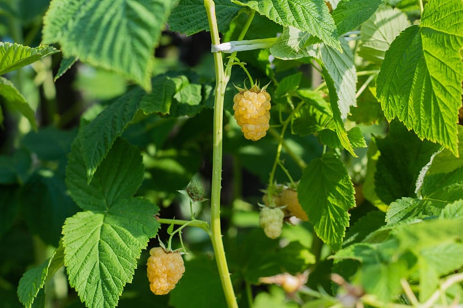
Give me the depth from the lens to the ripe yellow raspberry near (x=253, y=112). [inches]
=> approx. 12.8 inches
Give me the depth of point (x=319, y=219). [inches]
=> approx. 13.9 inches
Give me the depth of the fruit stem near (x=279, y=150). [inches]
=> approx. 15.2 inches
